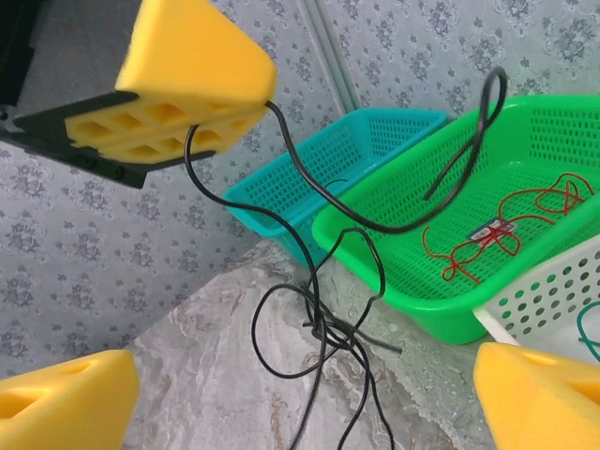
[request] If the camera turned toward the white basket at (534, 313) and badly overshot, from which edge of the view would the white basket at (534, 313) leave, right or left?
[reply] left
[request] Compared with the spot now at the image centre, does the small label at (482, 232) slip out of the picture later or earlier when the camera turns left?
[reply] earlier
